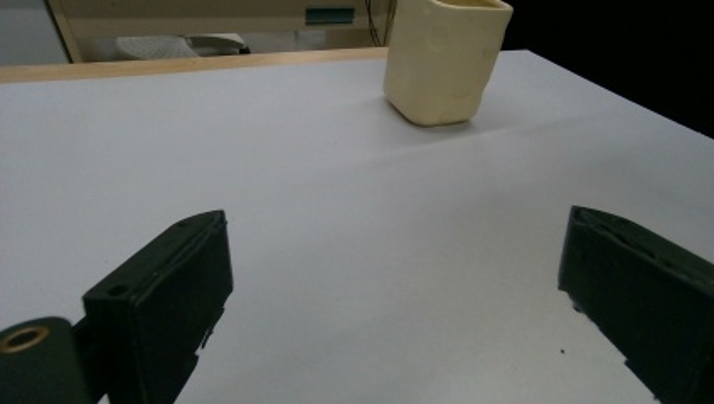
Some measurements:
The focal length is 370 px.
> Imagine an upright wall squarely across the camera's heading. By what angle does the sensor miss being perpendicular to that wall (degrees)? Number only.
49
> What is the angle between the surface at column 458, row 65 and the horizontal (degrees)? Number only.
89
